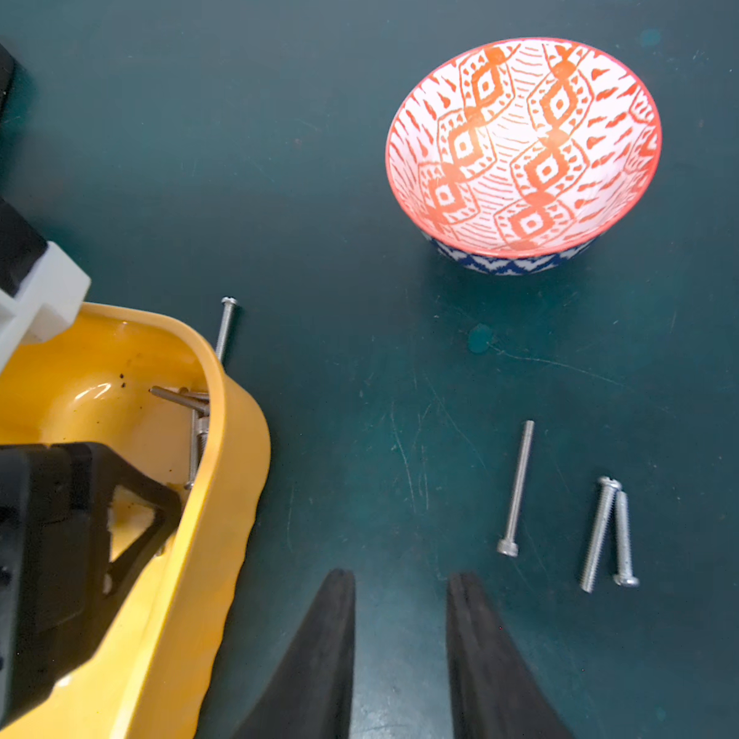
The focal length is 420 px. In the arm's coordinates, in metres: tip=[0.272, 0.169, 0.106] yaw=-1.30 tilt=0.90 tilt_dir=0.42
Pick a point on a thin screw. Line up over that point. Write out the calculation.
Thin screw: pixel (507, 547)
Going straight down, the gripper lands at: (428, 582)
Error right in the image: about 0.035 m
Error up in the image: about 0.013 m
Image right, in the arm's axes = (cos(yaw), sin(yaw)) = (cos(-1.30), sin(-1.30)) = (0.267, -0.964)
Image up, in the arm's axes = (-sin(yaw), cos(yaw)) = (0.964, 0.267)
Move = error right * image right + error up * image up = 0.035 * (0.267, -0.964) + 0.013 * (0.964, 0.267) = (0.022, -0.030) m
New position = tip + move = (0.272, 0.169) + (0.022, -0.030) = (0.294, 0.139) m
Length of the move = sqrt(0.022^2 + (-0.030)^2) = 0.037 m
Already lined up (within 0.02 m)? 0.037 >= 0.02, so no
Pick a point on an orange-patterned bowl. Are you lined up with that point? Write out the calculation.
Orange-patterned bowl: pixel (523, 142)
Going straight down, the gripper lands at: (428, 582)
Error right in the image: about 0.062 m
Error up in the image: about 0.209 m
Image right, in the arm's axes = (cos(yaw), sin(yaw)) = (cos(-1.30), sin(-1.30)) = (0.267, -0.964)
Image up, in the arm's axes = (-sin(yaw), cos(yaw)) = (0.964, 0.267)
Move = error right * image right + error up * image up = 0.062 * (0.267, -0.964) + 0.209 * (0.964, 0.267) = (0.218, -0.004) m
New position = tip + move = (0.272, 0.169) + (0.218, -0.004) = (0.490, 0.165) m
Length of the move = sqrt(0.218^2 + (-0.004)^2) = 0.218 m
Lined up (within 0.02 m)? 0.218 >= 0.02, so no
